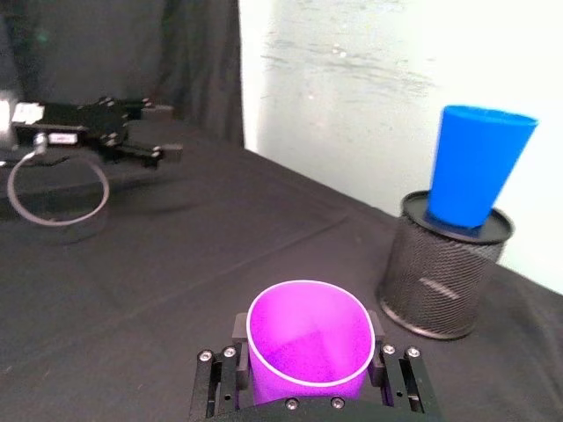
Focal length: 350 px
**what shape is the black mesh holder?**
It's roughly a cylinder.

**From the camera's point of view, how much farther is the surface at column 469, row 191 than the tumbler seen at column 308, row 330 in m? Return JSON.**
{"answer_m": 0.079}

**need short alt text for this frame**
Robot gripper holding a cup on black cloth

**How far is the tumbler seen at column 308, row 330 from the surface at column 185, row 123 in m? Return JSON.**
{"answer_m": 0.756}

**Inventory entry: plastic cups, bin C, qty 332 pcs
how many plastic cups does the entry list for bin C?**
The entry lists 332 pcs.

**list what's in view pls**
A purple cup in a gripper, a blue cup, a black mesh holder, another robot gripper with a looped cable, black cloth and a white wall panel.

